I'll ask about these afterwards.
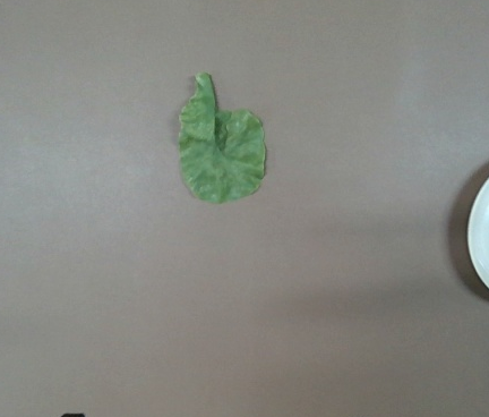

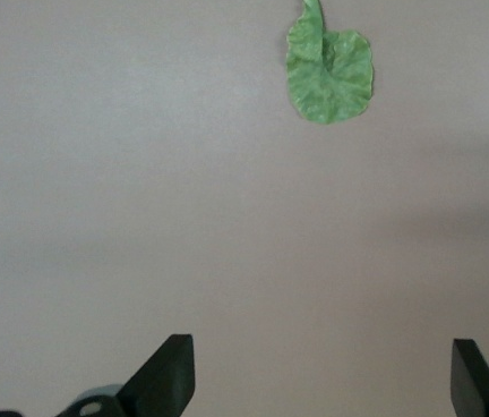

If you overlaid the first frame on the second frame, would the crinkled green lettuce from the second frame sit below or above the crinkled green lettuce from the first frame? above
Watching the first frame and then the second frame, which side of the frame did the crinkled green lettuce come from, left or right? left
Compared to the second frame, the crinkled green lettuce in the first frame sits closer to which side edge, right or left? left
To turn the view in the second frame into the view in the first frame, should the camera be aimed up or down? up
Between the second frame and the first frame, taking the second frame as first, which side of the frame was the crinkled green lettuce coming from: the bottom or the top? the top
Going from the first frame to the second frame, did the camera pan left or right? left
